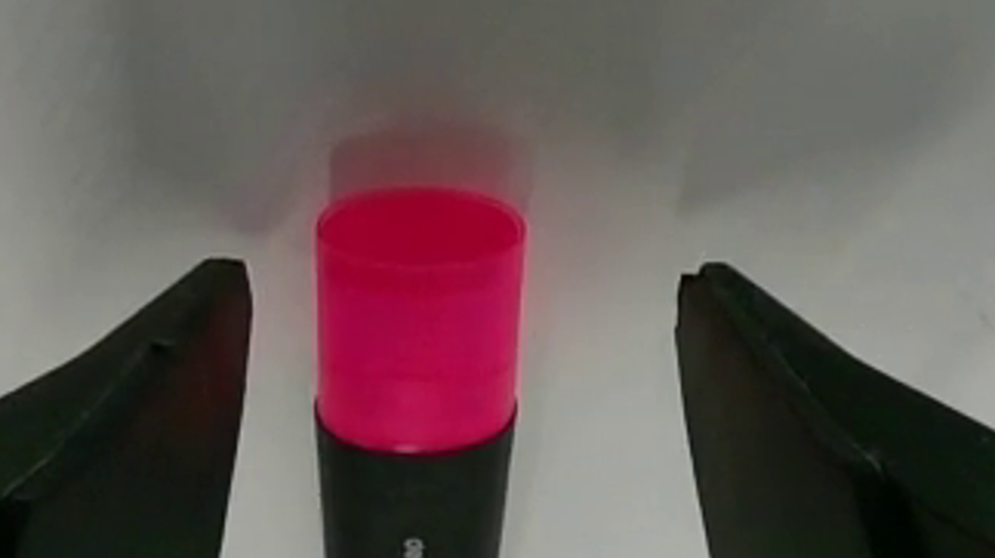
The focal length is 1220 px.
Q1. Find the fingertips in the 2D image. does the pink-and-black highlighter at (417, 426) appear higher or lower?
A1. Lower.

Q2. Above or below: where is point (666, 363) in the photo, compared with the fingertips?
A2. Below.

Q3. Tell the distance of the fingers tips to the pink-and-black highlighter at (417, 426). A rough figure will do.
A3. 1 in.

